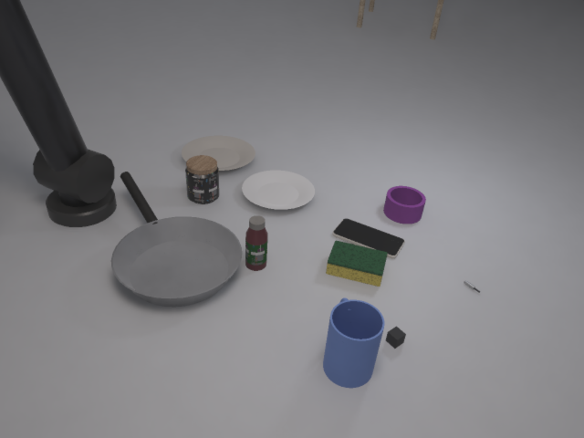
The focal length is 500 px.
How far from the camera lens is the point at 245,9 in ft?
8.744

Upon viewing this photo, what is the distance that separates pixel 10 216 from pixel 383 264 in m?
0.795

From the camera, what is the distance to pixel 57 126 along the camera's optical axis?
0.945m

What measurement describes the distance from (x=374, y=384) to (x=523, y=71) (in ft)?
6.160

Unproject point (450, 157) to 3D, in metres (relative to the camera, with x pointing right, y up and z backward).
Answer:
(0.468, 0.182, -1.447)

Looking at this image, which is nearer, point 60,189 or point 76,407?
point 76,407

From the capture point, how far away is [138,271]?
3.178 feet

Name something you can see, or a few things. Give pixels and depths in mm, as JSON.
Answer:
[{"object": "phone", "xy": [369, 237], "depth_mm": 1093}, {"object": "mug", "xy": [349, 353], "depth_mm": 738}, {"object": "sponge", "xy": [357, 263], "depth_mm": 978}]

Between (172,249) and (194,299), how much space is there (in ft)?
0.569

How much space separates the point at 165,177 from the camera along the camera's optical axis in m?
1.256

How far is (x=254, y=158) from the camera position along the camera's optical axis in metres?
1.365

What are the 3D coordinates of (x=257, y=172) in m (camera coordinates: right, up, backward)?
(-0.086, 0.117, -1.268)

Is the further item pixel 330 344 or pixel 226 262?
pixel 226 262

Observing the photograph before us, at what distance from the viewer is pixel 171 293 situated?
0.926 m

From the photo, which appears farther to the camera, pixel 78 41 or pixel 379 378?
pixel 78 41

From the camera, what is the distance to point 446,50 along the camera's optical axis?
2.333 meters

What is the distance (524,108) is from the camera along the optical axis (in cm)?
180.8

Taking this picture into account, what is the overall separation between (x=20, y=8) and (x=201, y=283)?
0.544 metres
